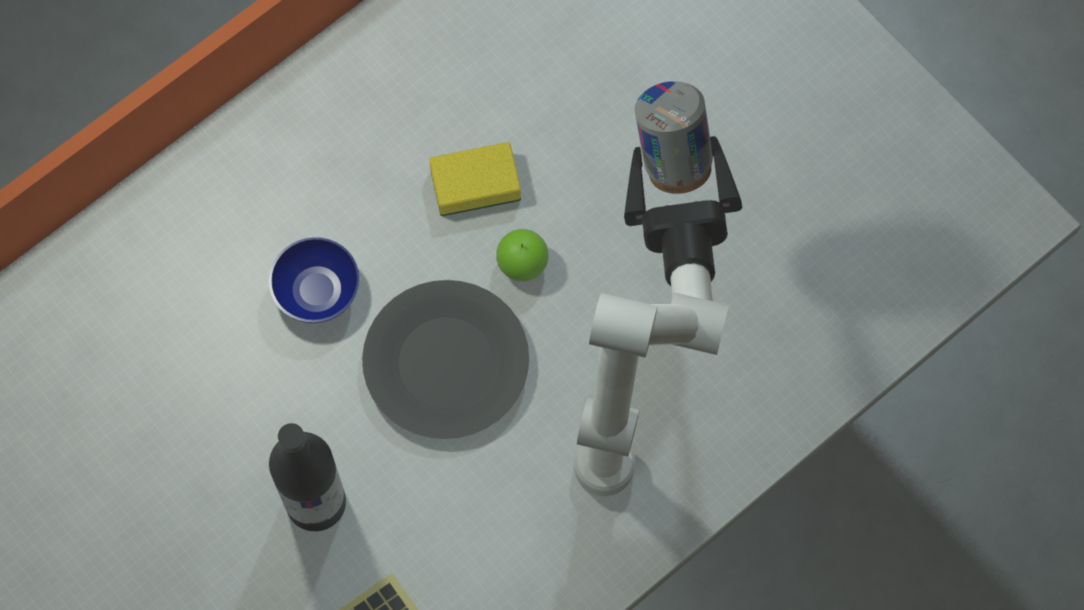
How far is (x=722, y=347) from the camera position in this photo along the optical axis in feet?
9.652

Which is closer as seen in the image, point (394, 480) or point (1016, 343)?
point (394, 480)

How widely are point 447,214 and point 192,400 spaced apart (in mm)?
407

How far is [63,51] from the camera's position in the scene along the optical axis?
3.793m

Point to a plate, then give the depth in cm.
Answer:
[445,359], 293.3 cm

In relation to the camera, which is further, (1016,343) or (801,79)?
(1016,343)

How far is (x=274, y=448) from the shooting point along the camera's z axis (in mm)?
2696

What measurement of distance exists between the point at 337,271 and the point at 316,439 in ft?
1.123

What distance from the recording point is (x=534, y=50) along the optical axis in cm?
307.9

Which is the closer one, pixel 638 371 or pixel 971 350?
pixel 638 371

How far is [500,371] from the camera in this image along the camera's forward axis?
2.923m

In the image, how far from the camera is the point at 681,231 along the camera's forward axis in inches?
102.98

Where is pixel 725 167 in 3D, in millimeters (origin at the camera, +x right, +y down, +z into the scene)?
(215, -161, 2699)

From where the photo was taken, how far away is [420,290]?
2.948 m

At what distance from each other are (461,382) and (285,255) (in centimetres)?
27.9

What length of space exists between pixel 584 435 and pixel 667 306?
249mm

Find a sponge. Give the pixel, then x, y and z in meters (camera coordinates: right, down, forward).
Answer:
(475,179), at (-0.086, -0.163, 2.976)

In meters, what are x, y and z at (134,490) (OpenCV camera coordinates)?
(-0.510, 0.232, 2.881)

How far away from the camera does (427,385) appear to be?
2921 millimetres
